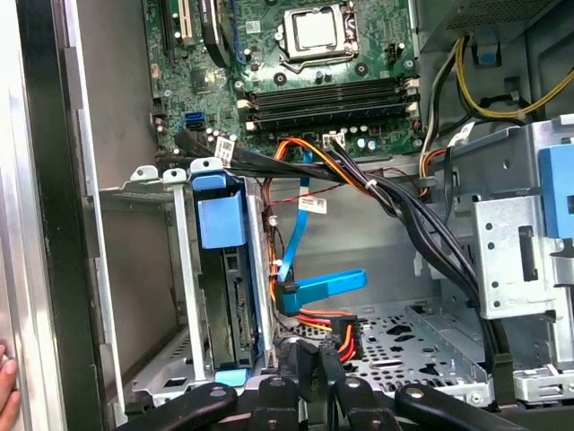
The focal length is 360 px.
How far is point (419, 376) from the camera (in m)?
0.21
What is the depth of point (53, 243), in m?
0.17
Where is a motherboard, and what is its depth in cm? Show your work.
Position in the image: (252, 72)
Edges: (152, 79), (417, 79)
Size in the image = 417 - 152 = 265 px
True size: about 24.0 cm
Depth = focal length * true size / size in the image = 360 * 24.0 / 265 = 32.6 cm
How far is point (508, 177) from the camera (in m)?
0.20
